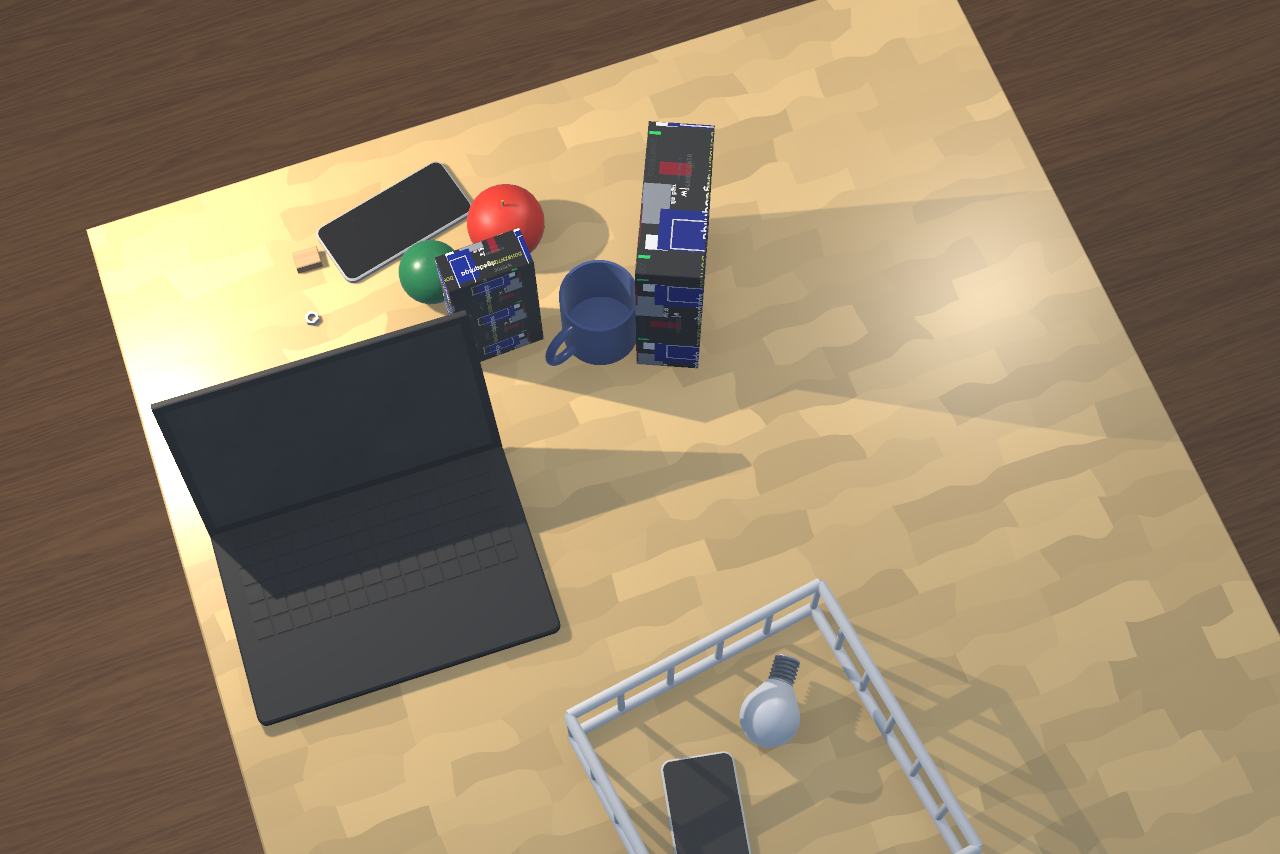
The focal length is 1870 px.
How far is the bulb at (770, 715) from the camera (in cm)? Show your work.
True size ≈ 7.1 cm
Edges: (770, 672), (770, 747)
Apparent size = 747 - 672 = 75 px
Distance = focal length × true size / apparent size = 1870 × 7.1 / 75 = 177.0 cm
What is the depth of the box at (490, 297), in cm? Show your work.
True size ≈ 8.9 cm
Edges: (448, 312), (535, 282)
Apparent size = √((535 - 448)² + (312 - 282)²) = 92 px
Distance = focal length × true size / apparent size = 1870 × 8.9 / 92 = 180.9 cm
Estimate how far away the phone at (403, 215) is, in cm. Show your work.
True size ≈ 15.6 cm
Edges: (331, 258), (457, 184)
Apparent size = √((457 - 331)² + (258 - 184)²) = 146 px
Distance = focal length × true size / apparent size = 1870 × 15.6 / 146 = 199.8 cm
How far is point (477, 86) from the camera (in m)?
2.987
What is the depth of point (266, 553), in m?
1.842
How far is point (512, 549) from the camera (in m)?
1.842
